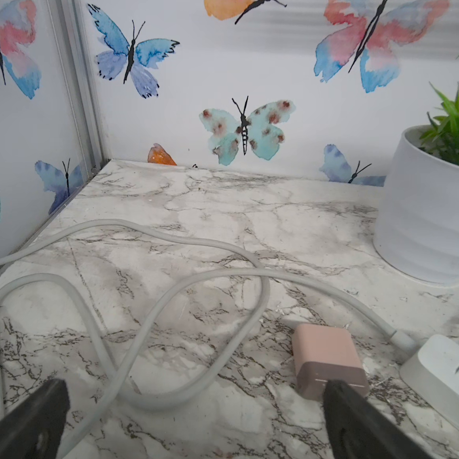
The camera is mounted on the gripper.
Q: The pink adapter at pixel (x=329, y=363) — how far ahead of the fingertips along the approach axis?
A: approx. 7 centimeters
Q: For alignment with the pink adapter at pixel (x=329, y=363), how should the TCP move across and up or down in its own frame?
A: right: 10 centimeters, then down: 7 centimeters
